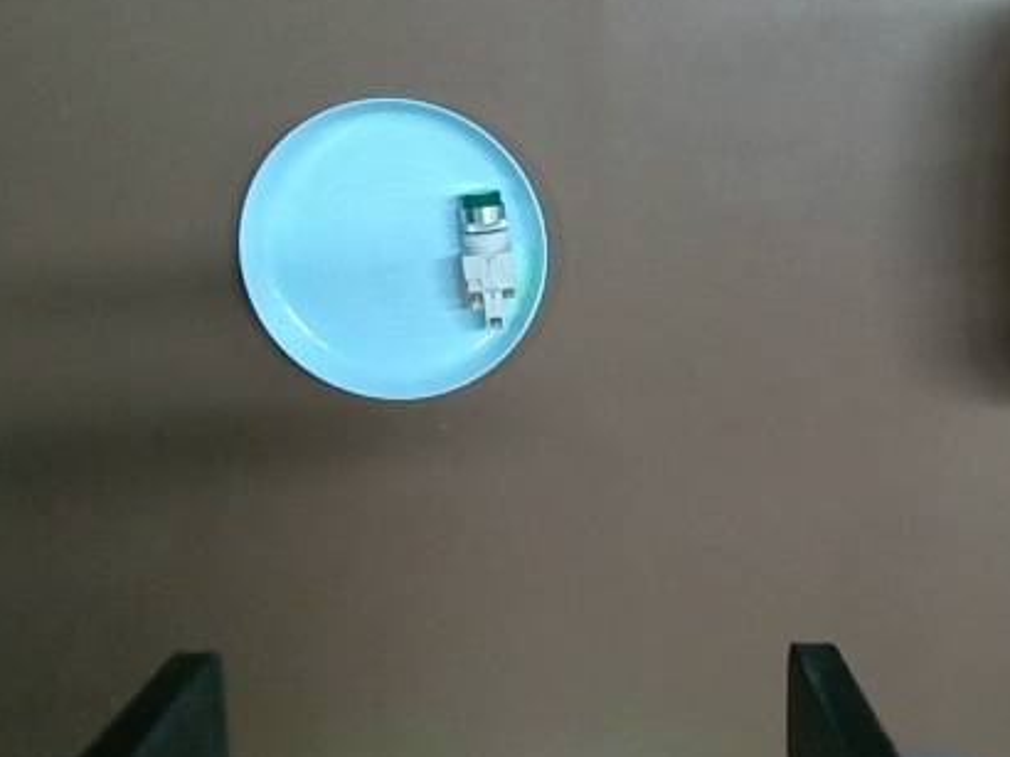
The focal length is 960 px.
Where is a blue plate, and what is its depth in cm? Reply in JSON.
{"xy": [353, 200], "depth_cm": 58.0}
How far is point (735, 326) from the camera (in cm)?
61.1
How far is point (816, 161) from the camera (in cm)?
58.6
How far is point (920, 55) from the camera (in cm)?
57.2
